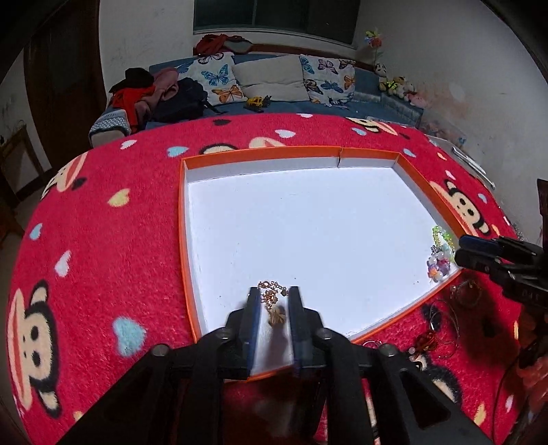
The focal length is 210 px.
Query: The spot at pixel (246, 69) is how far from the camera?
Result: 118.8 centimeters
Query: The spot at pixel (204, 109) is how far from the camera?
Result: 103.5 centimeters
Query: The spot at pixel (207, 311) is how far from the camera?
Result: 13.3 centimeters
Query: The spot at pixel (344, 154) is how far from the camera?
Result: 23.9 centimeters
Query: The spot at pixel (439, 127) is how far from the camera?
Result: 124.1 centimeters
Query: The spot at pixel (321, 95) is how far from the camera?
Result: 143.0 centimeters
